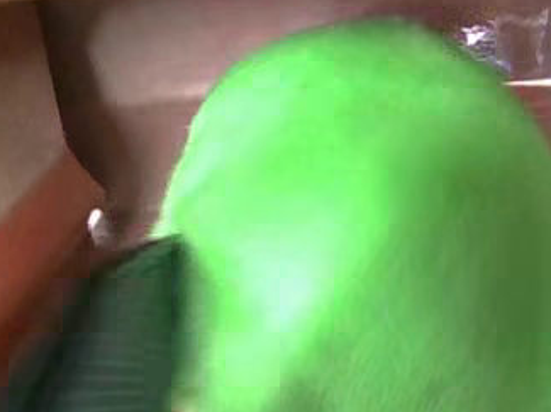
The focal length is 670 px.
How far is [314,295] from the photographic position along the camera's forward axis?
0.299 ft

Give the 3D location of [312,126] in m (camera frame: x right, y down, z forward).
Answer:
(0.006, -0.012, 0.101)

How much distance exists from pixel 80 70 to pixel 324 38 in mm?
112

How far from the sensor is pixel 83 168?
0.693 ft

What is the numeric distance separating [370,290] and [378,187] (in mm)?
14

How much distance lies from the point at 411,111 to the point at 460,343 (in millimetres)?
35

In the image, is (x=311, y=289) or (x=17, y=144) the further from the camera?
(x=17, y=144)

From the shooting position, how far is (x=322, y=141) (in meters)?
0.099

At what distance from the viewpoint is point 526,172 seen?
0.096m

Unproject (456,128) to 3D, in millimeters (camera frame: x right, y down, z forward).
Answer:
(27, -11, 97)

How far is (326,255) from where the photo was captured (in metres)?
0.092

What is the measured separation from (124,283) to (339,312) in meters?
0.028

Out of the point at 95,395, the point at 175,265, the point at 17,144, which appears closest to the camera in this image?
the point at 95,395

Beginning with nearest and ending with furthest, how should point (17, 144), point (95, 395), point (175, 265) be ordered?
point (95, 395), point (175, 265), point (17, 144)

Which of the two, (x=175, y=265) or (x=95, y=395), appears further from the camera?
(x=175, y=265)

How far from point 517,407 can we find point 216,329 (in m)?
0.043

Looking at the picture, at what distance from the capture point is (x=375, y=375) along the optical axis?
0.087m

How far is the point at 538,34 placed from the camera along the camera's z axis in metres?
0.172

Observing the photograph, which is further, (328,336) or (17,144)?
(17,144)

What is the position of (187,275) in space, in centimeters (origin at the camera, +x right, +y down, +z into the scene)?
(-1.3, 1.0, 10.3)

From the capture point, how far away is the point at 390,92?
101mm

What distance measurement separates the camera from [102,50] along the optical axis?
201 mm

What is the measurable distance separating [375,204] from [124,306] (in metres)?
0.035
